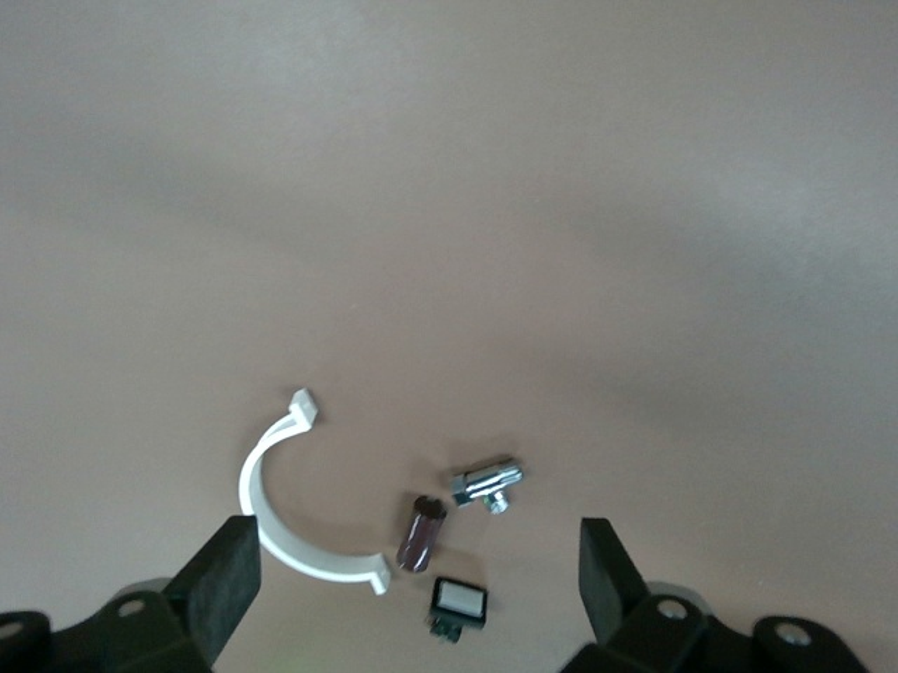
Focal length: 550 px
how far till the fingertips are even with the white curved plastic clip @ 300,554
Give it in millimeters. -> Approx. 309 millimeters.
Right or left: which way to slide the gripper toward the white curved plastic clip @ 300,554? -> Left.
